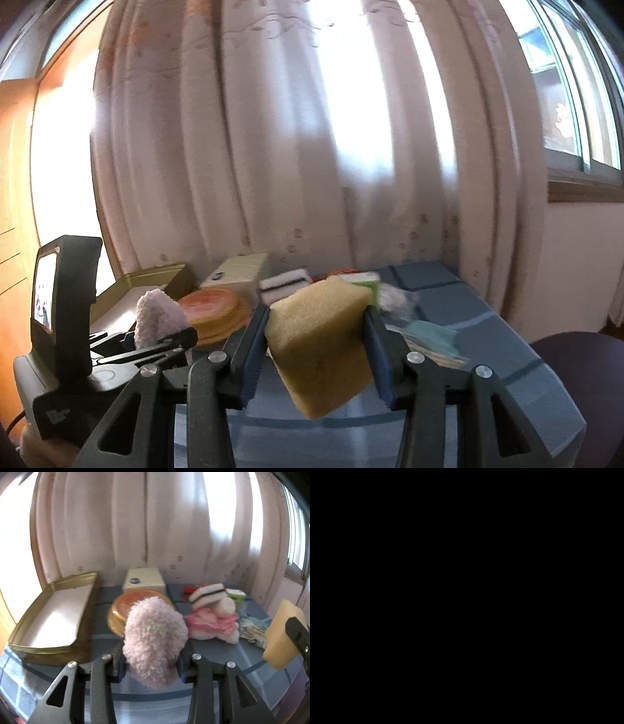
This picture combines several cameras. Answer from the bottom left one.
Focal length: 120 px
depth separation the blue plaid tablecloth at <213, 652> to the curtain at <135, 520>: 0.084 m
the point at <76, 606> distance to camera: 0.260 m
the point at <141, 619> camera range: 0.086 m
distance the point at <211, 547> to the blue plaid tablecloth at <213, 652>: 0.319 m
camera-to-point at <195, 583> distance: 0.396 m
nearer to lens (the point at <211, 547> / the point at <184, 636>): the point at <184, 636>
